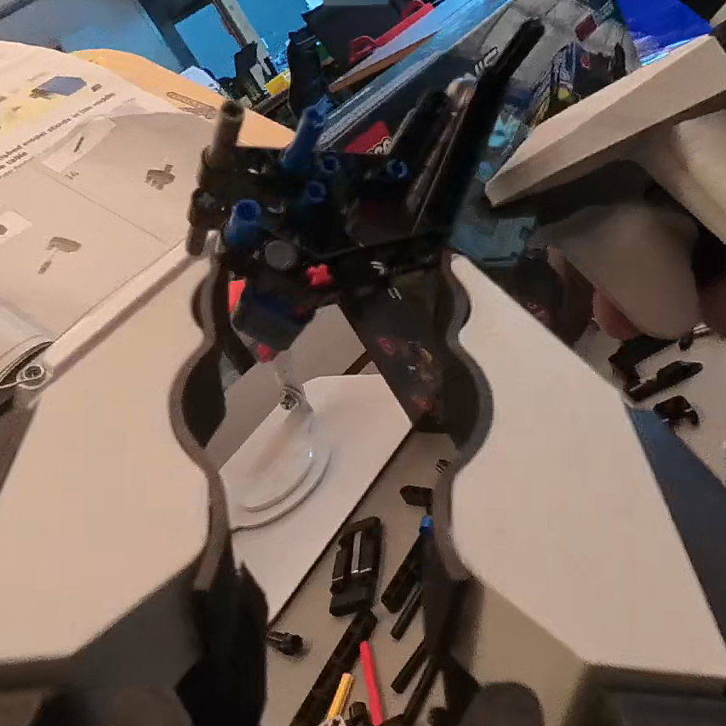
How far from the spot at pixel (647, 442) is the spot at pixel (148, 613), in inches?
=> 2.5 inches.
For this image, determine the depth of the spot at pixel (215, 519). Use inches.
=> 3.0 inches.
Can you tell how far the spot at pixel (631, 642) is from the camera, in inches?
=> 2.6 inches.
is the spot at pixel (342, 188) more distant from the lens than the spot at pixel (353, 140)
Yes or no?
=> No.
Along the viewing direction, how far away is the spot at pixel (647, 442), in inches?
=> 3.5 inches.
